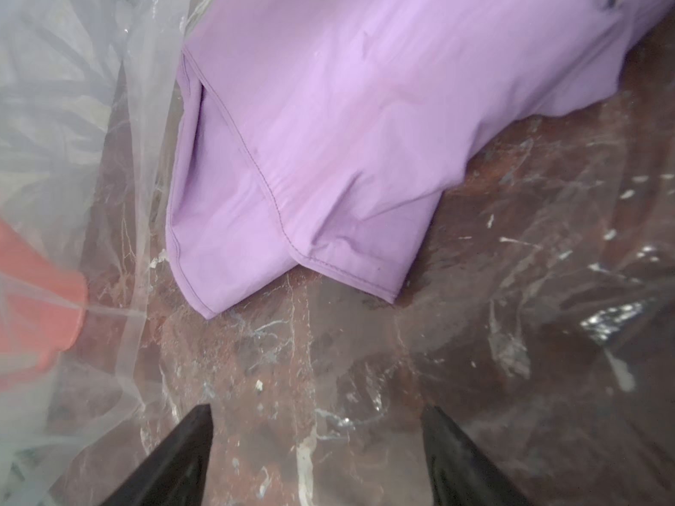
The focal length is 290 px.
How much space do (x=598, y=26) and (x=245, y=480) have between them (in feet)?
0.800

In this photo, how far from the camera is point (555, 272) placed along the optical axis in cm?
11.6

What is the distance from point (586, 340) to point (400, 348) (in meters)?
0.066

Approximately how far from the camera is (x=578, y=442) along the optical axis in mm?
104

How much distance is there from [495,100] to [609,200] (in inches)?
2.18

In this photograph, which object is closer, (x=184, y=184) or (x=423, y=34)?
(x=423, y=34)

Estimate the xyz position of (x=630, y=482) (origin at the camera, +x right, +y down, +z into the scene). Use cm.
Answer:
(9.0, 6.6, 9.7)

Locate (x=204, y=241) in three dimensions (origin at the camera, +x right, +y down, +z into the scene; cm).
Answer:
(-9.1, -0.8, 18.8)

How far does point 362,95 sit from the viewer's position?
129mm

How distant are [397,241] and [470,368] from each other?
57mm

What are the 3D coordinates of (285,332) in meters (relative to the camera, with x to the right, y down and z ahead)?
(-0.032, 0.045, 0.173)

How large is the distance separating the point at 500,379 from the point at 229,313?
0.164 metres

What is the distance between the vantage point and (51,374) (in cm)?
31.8

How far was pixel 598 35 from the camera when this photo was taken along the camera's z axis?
0.096 m

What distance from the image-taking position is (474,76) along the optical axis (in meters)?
0.105

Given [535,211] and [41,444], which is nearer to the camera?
[535,211]

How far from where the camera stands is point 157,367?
23.1 centimetres

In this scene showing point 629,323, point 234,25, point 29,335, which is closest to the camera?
point 629,323

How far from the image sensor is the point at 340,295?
159 mm

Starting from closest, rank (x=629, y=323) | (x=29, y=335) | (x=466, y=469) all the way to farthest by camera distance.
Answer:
(x=466, y=469) < (x=629, y=323) < (x=29, y=335)

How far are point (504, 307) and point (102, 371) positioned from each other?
35.6 centimetres

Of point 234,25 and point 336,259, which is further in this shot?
point 234,25

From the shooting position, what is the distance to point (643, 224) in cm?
10.7
